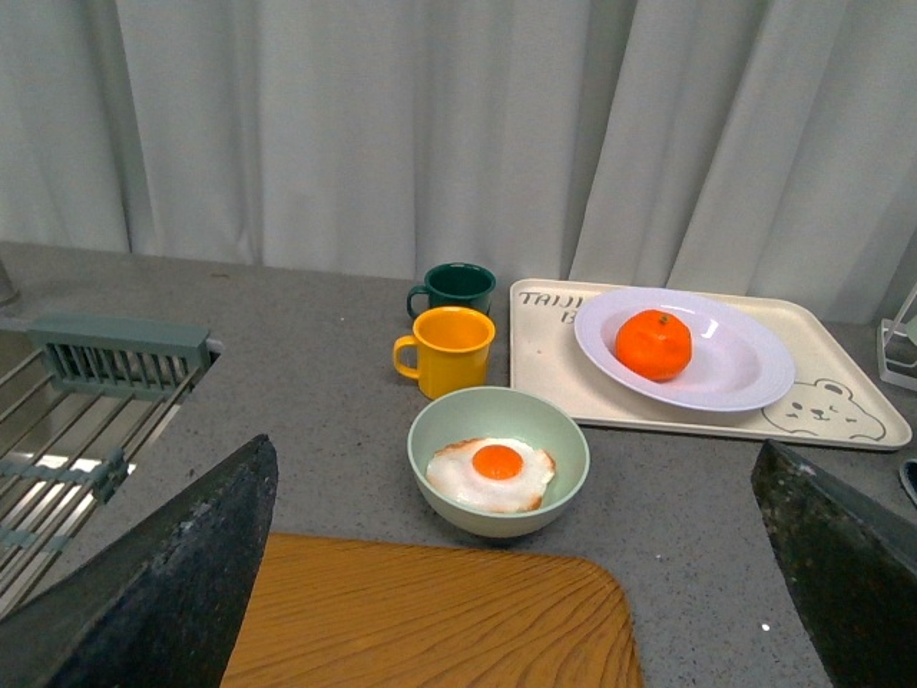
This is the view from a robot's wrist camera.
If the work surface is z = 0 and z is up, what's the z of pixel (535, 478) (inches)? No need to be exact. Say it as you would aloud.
one inch
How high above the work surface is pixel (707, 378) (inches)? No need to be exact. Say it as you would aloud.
zero inches
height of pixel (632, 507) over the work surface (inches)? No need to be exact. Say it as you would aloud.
zero inches
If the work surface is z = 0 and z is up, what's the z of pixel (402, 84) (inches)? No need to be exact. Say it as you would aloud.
ten inches
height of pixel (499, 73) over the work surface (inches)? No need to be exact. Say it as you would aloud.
ten inches
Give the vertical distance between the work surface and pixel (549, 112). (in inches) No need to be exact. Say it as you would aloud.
nine inches
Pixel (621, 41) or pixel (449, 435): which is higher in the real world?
pixel (621, 41)
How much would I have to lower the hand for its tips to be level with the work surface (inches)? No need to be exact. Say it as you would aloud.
eleven inches
